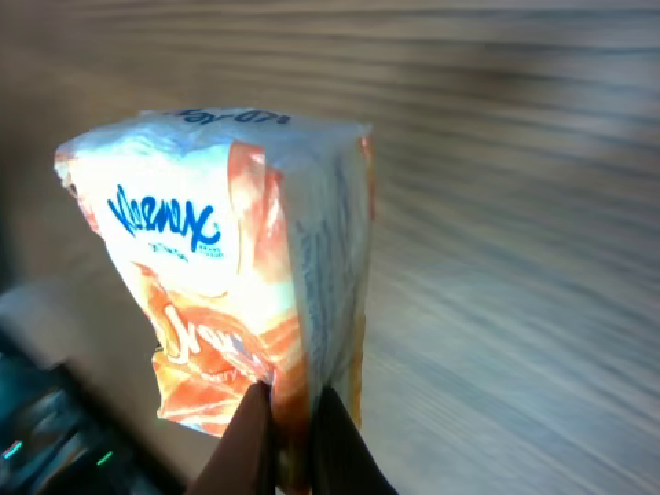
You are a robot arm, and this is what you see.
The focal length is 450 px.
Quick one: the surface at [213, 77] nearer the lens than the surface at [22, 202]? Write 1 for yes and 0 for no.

1

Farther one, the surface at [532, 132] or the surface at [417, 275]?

For the surface at [532, 132] versus the surface at [417, 275], the deeper object is the surface at [417, 275].

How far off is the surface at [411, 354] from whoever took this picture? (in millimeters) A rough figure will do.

The range from the camera to the surface at [411, 354] is 205 mm.

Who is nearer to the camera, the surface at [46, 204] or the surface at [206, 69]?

Of the surface at [46, 204] and the surface at [206, 69], nearest the camera position is the surface at [206, 69].

